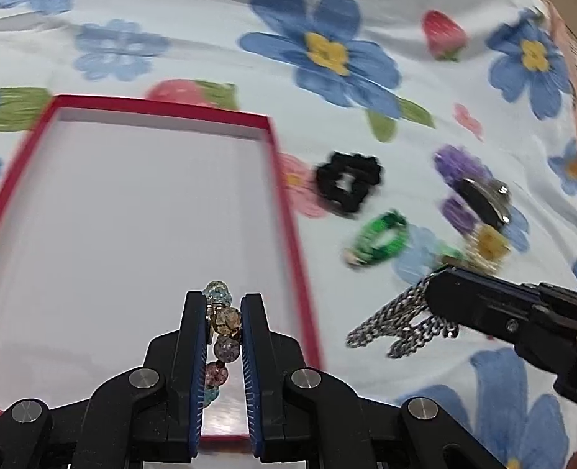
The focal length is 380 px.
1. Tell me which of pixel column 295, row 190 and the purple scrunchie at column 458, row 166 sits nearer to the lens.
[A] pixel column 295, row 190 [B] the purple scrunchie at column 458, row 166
[A]
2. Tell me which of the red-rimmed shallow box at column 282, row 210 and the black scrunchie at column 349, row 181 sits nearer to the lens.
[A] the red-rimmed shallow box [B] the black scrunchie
[A]
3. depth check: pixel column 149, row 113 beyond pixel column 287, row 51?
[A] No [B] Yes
[A]
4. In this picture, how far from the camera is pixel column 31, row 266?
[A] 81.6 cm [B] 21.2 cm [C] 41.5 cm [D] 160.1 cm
[B]
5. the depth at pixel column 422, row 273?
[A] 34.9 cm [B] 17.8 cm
[A]
